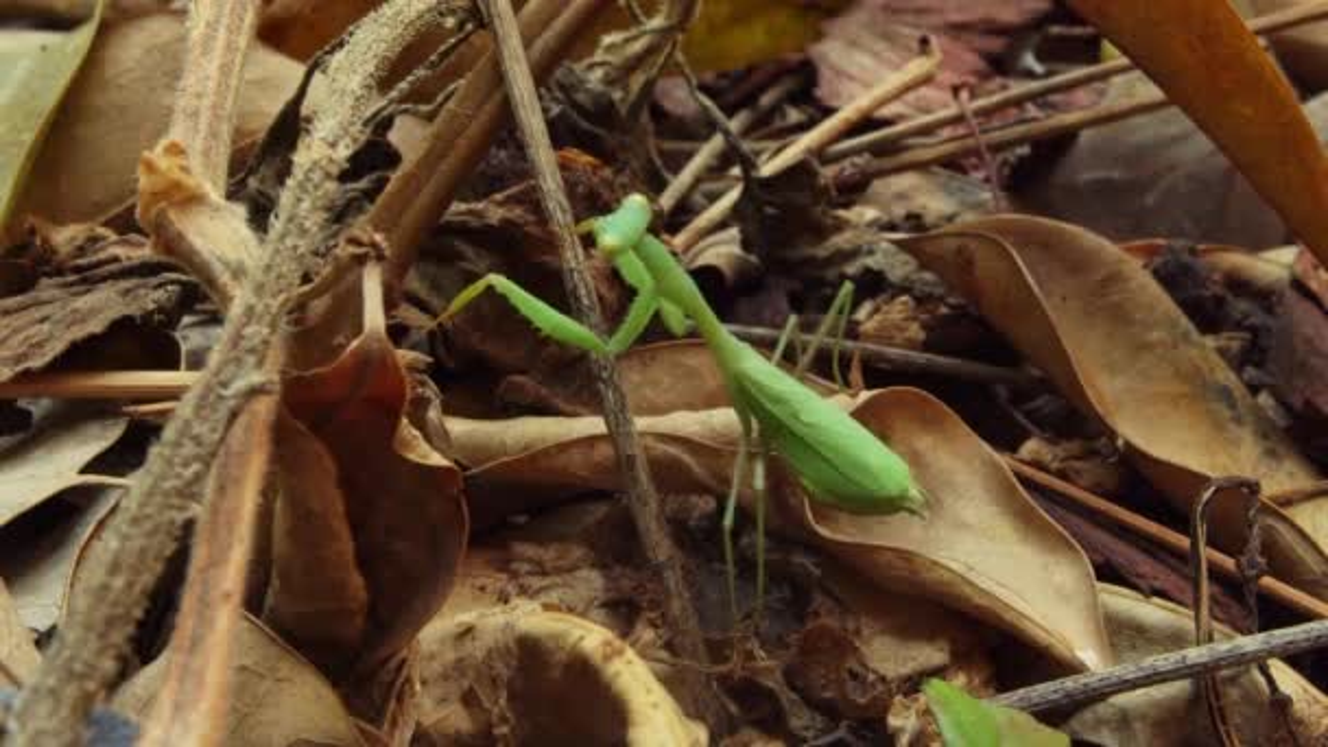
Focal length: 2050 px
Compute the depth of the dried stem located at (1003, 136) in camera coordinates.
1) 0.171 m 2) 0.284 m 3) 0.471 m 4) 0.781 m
2
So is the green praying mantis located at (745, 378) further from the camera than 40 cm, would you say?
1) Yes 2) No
2
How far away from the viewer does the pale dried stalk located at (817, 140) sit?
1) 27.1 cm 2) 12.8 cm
1
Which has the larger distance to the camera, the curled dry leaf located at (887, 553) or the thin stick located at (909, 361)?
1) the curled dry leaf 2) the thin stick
2
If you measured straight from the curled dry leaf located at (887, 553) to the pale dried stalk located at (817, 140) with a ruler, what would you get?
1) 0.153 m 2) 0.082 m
2
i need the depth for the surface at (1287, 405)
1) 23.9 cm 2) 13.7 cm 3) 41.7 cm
1
